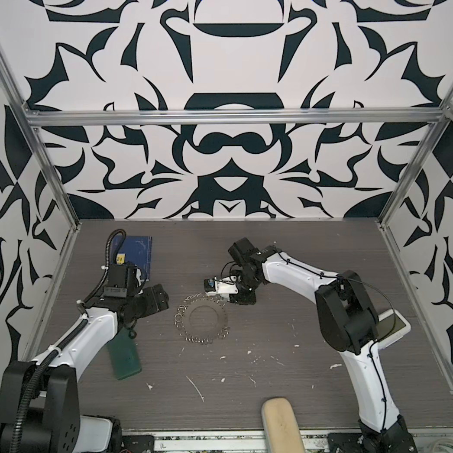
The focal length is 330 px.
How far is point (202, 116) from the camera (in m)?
0.99
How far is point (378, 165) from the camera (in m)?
1.10
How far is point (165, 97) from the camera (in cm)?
91.5
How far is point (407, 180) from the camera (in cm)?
111.0
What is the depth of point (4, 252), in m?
0.87
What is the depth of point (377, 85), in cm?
89.4
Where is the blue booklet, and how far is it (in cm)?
(137, 248), 112.7 cm
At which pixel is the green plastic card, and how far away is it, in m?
(123, 349), 0.901 m
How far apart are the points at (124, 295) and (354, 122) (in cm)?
83.4
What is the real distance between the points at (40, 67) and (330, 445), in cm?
118.2
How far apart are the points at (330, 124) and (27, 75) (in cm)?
85.8
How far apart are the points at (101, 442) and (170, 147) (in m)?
0.82
